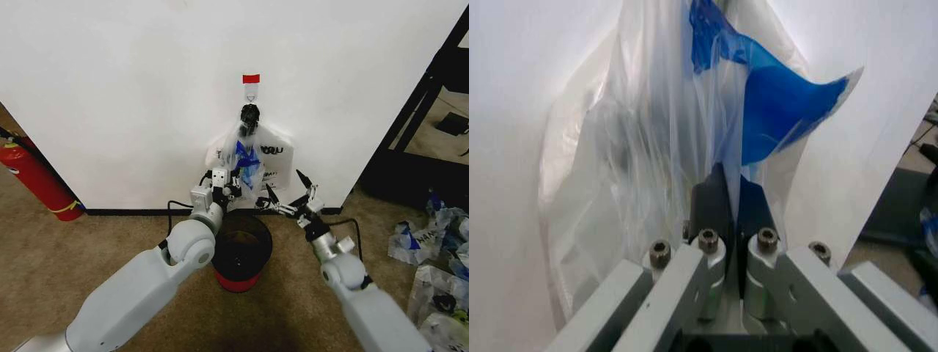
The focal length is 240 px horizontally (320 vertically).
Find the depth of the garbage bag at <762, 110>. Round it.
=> Approximately 13 centimetres.
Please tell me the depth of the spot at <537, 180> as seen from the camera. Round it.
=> Approximately 26 centimetres.
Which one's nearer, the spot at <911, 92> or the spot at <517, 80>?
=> The spot at <517, 80>.
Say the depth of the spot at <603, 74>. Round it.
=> Approximately 21 centimetres.
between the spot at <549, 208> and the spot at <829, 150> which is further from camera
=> The spot at <829, 150>.
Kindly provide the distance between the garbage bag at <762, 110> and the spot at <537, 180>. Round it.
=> Approximately 25 centimetres.
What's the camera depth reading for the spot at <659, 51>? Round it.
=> Approximately 21 centimetres.
